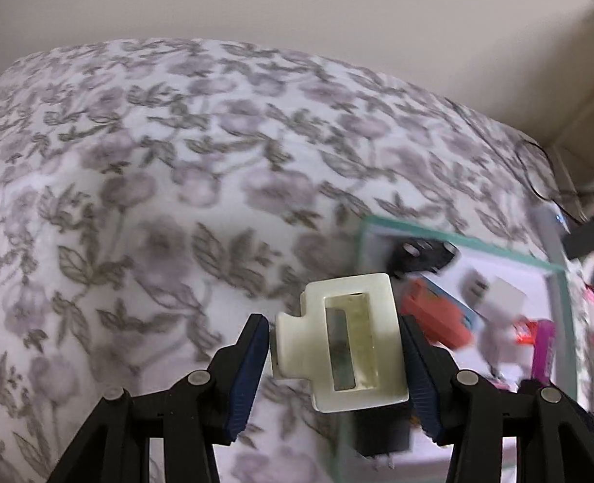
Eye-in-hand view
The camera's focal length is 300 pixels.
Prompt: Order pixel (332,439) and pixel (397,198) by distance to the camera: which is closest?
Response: Pixel (332,439) is nearer the lens.

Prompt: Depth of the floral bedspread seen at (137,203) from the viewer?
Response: 10.3 inches from the camera.

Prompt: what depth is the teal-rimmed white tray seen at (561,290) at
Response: Its depth is about 10.5 inches.

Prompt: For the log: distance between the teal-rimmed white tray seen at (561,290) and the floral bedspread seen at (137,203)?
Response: I'd say 19.9 inches.

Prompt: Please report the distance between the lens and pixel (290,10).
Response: That's 14.6 inches.

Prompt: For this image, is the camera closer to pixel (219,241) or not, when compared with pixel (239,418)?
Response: no

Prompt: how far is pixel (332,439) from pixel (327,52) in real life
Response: 20.5 inches

